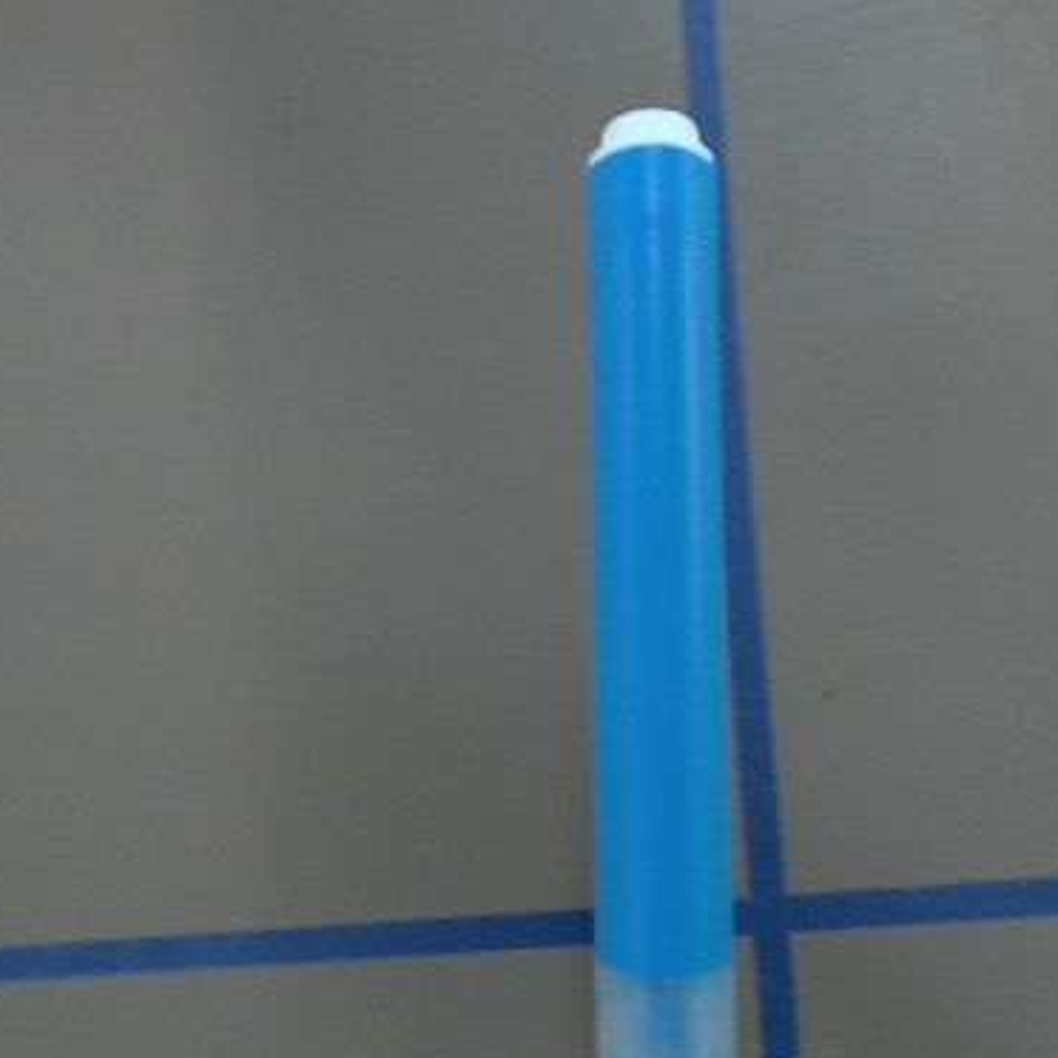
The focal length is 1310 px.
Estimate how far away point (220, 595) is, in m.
0.388
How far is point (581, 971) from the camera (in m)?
0.360
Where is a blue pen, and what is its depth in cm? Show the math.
Pixel: (652, 180)
Edge pixels: (596, 623), (724, 620)
Size in pixels = √((724 - 596)² + (623 - 620)²) = 128 px
Real size ≈ 1.4 cm
Depth = focal length × real size / size in pixels = 1310 × 1.4 / 128 = 14.3 cm
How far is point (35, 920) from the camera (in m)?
0.387
